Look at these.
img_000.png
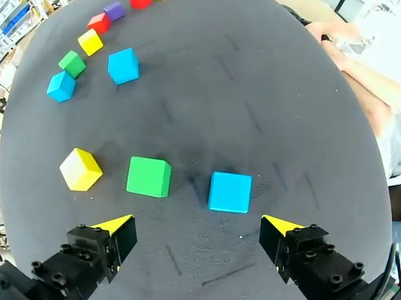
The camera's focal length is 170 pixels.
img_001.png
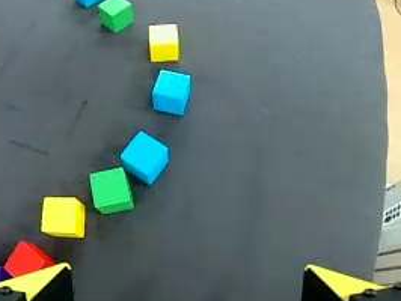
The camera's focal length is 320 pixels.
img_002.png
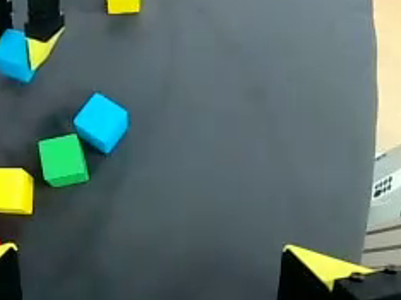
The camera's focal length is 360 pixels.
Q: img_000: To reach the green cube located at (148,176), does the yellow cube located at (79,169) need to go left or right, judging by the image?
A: right
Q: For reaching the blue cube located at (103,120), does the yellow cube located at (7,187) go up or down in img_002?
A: up
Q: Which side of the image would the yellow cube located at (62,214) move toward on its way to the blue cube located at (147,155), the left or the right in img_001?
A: right
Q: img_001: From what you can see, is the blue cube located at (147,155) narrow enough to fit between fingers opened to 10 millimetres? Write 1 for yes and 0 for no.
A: 0
